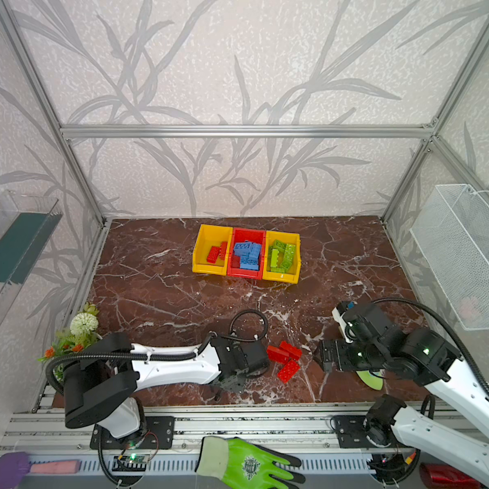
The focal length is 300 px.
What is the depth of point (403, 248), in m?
1.172
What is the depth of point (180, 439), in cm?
74.3
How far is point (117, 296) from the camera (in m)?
1.008
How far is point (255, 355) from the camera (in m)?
0.648
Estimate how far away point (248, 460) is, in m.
0.700
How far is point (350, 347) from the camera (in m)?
0.629
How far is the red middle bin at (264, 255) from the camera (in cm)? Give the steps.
Edges: (261, 280), (266, 230)
True size: about 18.5 cm
Size in the image = sqrt((266 - 261)^2 + (280 - 230)^2) = 50 px
Distance from the camera = focal length * true size / size in the image = 300 * 18.5 / 50 = 111.0 cm
